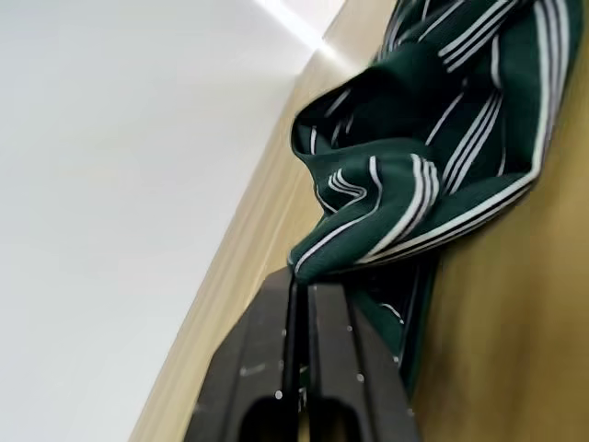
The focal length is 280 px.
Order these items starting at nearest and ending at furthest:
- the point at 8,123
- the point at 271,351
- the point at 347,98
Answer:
the point at 271,351 < the point at 347,98 < the point at 8,123

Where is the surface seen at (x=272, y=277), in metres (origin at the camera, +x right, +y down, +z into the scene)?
(-0.008, 0.013, 0.087)

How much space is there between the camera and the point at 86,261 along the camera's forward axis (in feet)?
1.537

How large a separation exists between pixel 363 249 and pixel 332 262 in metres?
0.010

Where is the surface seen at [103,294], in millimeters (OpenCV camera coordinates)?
(-332, 100, 474)

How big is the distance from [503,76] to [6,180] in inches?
24.70

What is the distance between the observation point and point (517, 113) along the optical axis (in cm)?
9.9

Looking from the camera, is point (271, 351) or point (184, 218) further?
point (184, 218)

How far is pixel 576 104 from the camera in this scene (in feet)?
0.312

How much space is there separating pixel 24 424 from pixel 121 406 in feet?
0.423

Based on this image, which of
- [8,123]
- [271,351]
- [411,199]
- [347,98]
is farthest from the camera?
[8,123]

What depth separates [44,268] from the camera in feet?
1.445

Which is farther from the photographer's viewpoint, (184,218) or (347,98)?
(184,218)

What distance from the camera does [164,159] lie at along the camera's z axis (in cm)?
55.1

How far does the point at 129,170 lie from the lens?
51.8 cm

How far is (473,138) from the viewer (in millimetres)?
111

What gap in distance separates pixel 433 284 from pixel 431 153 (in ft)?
0.167

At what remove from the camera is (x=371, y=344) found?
0.061 meters

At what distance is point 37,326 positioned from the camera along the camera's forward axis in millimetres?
427

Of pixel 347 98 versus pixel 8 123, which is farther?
pixel 8 123

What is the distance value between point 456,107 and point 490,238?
0.062m

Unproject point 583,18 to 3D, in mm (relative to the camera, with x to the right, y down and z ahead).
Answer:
(100, -76, 93)

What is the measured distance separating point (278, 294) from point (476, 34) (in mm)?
127
